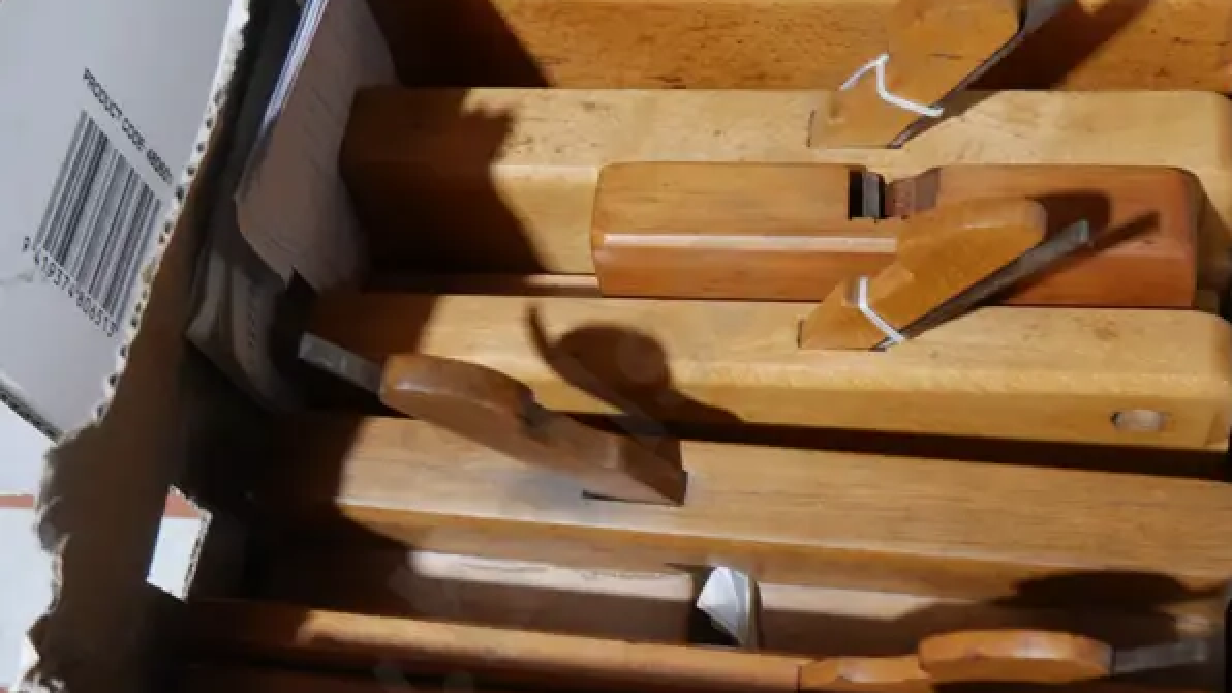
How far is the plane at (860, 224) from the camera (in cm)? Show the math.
Opposite edges: (590, 231), (1200, 239)
Physical span ≈ 16.5 cm
Apparent span = √((1200 − 590)² + (239 − 231)²) = 610 px
Focal length ≈ 1710 px
Depth = focal length × physical span / apparent span = 1710 × 16.5 / 610 = 46.3 cm
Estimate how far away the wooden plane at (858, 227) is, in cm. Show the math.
Opposite edges: (592, 231), (1200, 239)
Physical span ≈ 16.4 cm
Apparent span = √((1200 − 592)² + (239 − 231)²) = 608 px
Depth = focal length × physical span / apparent span = 1710 × 16.4 / 608 = 46.1 cm
